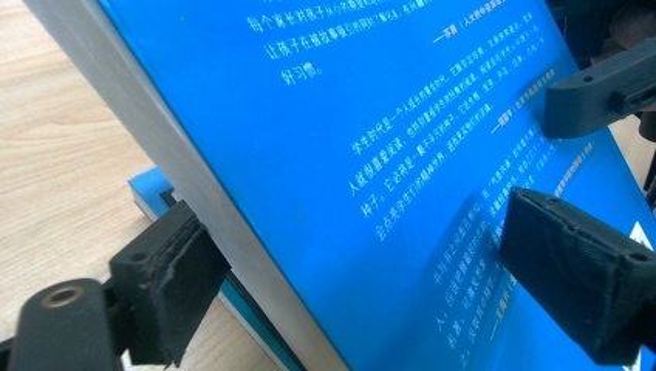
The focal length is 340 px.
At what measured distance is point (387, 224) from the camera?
0.072m

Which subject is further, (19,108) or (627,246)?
(19,108)

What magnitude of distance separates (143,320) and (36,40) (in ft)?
0.904

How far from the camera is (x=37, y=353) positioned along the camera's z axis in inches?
1.90

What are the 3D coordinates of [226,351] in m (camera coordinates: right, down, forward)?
(-0.055, 0.089, 0.180)

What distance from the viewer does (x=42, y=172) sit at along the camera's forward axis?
195 mm

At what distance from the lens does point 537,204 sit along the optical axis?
79 mm

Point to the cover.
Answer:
(387,116)

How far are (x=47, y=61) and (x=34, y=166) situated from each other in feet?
0.284

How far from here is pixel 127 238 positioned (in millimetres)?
191

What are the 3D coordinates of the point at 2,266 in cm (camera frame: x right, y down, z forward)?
(-16.3, 4.1, 16.7)

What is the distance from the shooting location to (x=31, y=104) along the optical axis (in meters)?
0.213

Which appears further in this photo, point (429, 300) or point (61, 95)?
point (61, 95)

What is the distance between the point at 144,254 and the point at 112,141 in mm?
190

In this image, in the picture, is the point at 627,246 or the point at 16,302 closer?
the point at 627,246

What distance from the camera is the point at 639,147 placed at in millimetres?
439

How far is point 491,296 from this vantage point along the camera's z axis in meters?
0.087

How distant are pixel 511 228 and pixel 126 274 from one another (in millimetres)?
89
